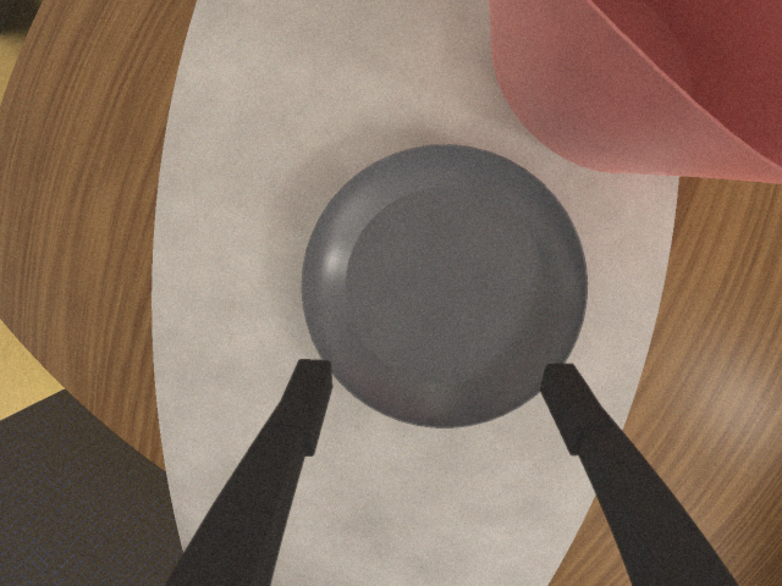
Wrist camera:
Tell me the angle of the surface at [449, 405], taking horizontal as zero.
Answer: 40 deg
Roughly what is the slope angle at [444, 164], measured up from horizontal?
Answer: 41 deg
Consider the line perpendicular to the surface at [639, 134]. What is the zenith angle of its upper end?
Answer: 83 deg
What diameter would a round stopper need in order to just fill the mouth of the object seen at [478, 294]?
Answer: 0.146 meters
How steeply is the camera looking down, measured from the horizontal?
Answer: 78 deg
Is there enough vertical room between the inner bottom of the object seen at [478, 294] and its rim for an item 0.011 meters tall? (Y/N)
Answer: Y
